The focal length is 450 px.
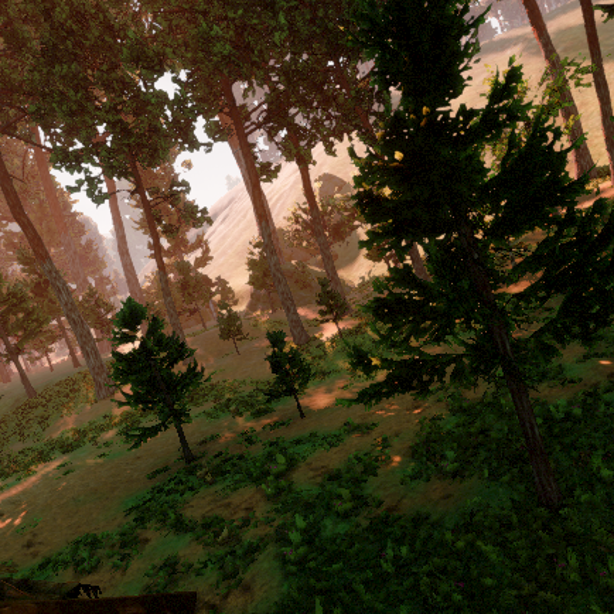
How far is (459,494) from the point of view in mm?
8927

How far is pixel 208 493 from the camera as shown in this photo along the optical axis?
1386 centimetres

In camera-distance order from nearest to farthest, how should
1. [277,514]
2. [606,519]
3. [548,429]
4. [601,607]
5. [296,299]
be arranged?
[601,607]
[606,519]
[548,429]
[277,514]
[296,299]

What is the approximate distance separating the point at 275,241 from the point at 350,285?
27.0 ft

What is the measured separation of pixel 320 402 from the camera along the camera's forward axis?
1904cm

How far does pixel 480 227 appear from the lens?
22.8ft

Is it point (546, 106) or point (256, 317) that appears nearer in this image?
point (546, 106)

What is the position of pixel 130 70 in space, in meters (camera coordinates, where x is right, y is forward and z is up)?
(-8.62, 23.28, 11.71)

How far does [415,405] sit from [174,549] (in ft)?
25.8

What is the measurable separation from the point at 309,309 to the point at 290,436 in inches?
830

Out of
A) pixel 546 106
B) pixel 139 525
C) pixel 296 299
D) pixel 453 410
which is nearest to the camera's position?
pixel 453 410

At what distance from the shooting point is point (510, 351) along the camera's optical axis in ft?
23.6

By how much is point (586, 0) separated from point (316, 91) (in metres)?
16.3

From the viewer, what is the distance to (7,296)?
111 feet

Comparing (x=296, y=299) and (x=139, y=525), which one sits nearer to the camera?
(x=139, y=525)

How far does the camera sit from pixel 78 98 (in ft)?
83.0

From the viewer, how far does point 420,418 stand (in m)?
13.0

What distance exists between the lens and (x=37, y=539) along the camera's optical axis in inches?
565

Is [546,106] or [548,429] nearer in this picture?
[548,429]

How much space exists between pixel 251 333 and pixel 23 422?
15410 millimetres

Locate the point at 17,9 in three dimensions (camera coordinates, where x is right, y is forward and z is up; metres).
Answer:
(-18.95, 31.65, 19.63)

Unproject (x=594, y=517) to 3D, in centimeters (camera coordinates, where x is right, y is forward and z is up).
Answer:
(470, 700, -342)

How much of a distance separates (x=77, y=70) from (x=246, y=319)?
19.2m
